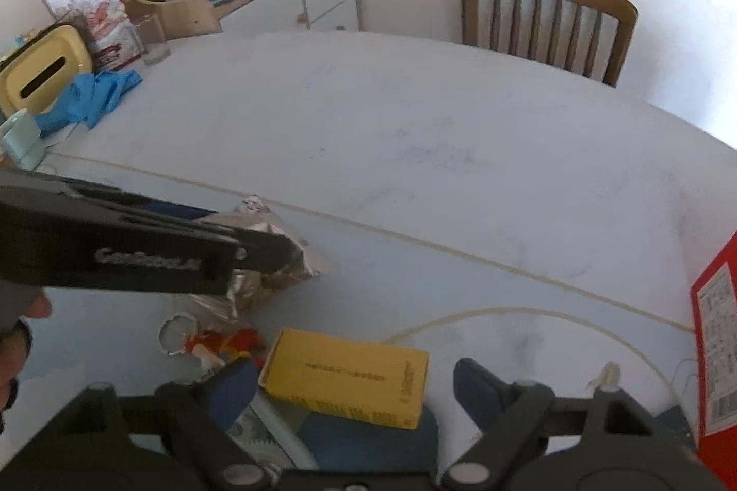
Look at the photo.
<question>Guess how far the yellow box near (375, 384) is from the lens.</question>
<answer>14.3 cm</answer>
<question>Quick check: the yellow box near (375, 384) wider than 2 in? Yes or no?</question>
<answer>No</answer>
